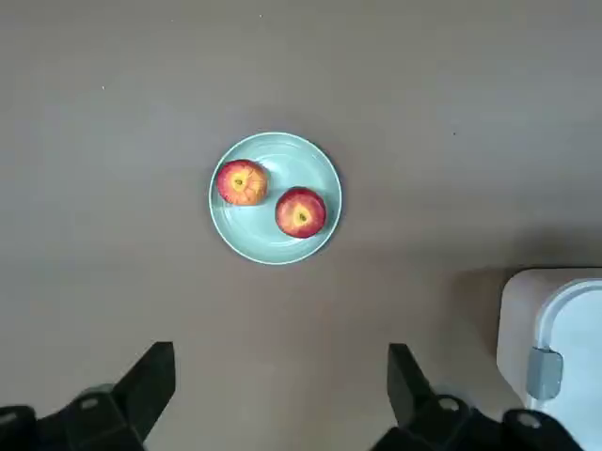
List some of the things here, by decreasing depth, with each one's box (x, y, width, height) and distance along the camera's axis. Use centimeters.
1. turquoise plate: [209, 132, 133, 133], 57.7 cm
2. red apple: [216, 160, 52, 46], 50.6 cm
3. red apple: [276, 187, 50, 52], 50.3 cm
4. white plastic container: [498, 269, 104, 182], 44.8 cm

